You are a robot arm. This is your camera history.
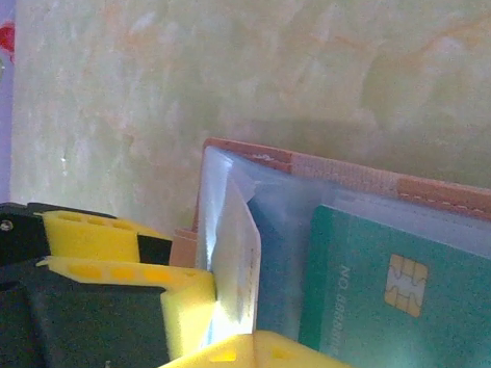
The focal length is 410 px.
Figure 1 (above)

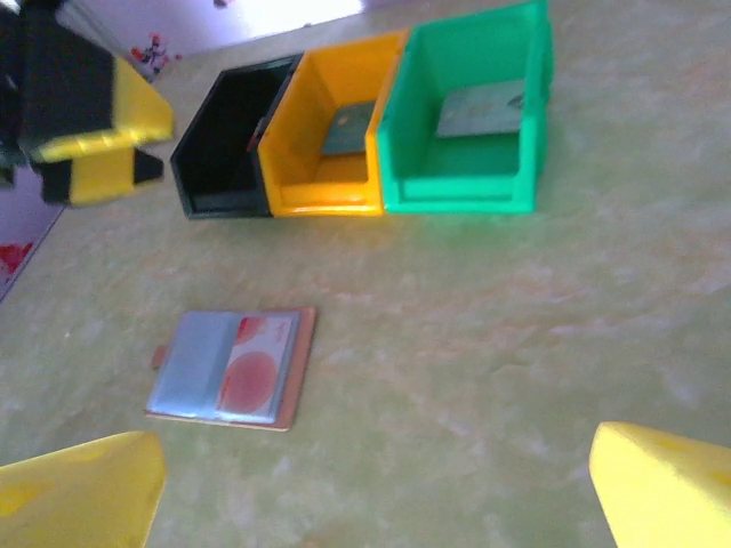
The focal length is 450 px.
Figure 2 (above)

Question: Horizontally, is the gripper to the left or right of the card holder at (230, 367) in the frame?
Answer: right

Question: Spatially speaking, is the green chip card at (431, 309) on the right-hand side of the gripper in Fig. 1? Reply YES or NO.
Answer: YES

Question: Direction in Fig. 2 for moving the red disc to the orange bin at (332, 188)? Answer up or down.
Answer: up

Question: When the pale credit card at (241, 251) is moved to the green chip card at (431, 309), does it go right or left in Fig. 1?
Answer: right

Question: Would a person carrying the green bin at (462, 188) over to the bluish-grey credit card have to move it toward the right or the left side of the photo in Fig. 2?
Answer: left

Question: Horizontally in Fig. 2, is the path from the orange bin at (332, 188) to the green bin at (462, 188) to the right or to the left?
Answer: right

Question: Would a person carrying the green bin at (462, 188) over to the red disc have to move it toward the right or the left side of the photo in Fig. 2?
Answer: left

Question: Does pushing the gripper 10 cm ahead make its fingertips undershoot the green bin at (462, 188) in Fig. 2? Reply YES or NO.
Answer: YES

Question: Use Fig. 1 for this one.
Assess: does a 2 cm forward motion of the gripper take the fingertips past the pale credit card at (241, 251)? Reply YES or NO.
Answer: NO

